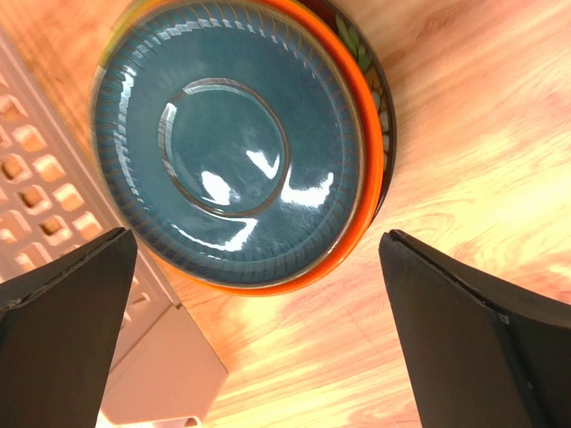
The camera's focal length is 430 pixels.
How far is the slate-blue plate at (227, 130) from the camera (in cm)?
19.6
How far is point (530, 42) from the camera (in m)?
0.171
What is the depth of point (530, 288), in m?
0.205
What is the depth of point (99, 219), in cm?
26.7
